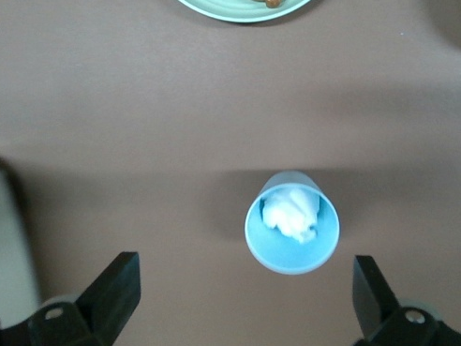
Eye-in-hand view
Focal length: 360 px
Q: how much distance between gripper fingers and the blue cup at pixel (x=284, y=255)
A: From the fingertips, the distance to the blue cup at pixel (x=284, y=255) comes to 16.7 centimeters.
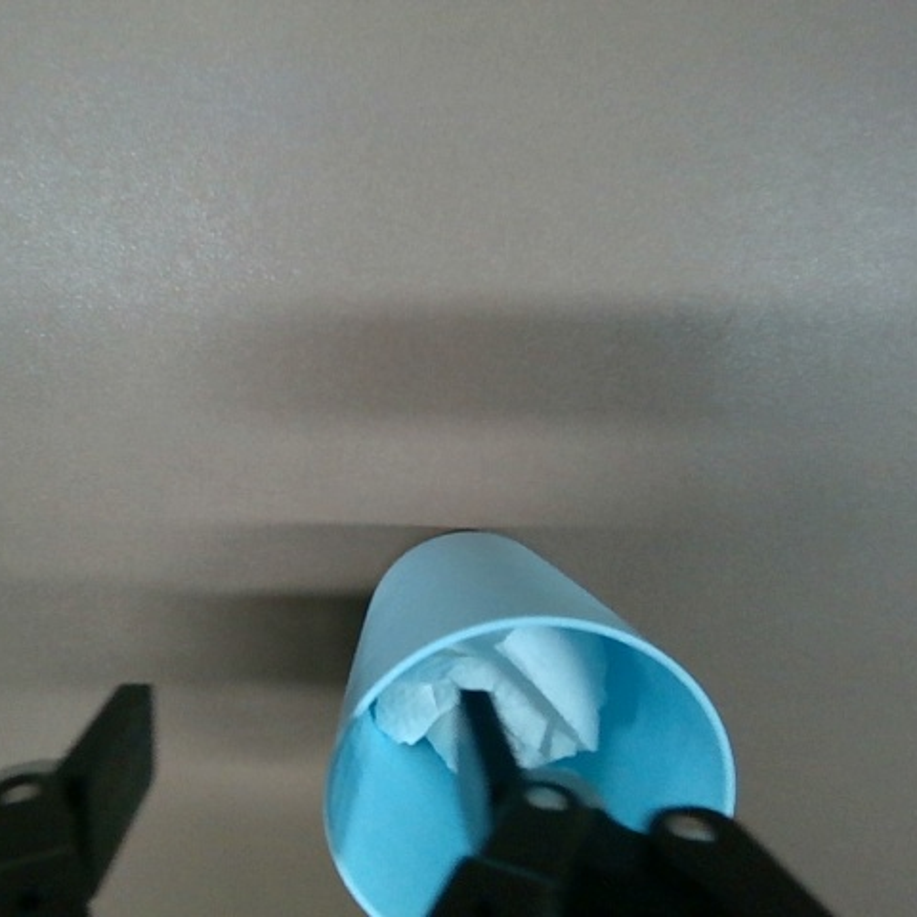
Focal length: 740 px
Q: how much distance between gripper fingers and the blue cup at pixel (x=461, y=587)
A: From the fingertips, the distance to the blue cup at pixel (x=461, y=587) comes to 5.0 centimeters.
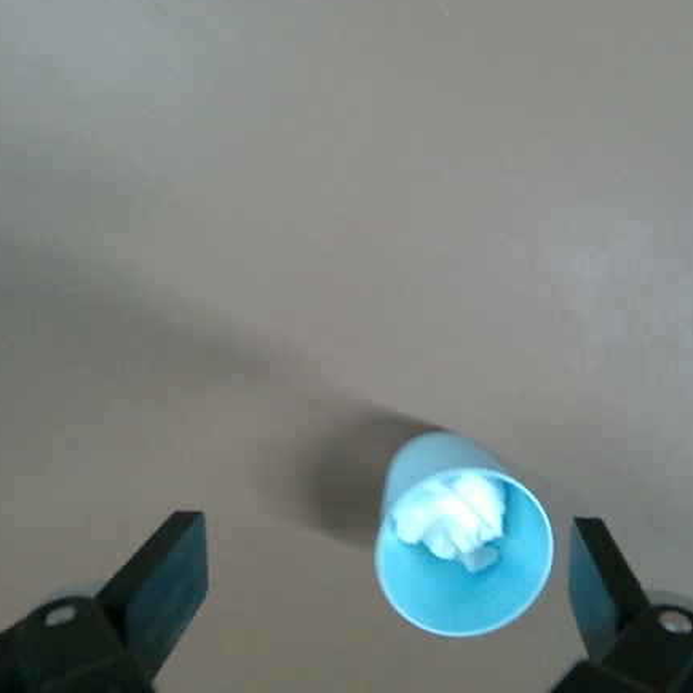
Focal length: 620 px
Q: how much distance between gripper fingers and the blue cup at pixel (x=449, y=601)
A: From the fingertips, the distance to the blue cup at pixel (x=449, y=601) comes to 12.7 centimeters.
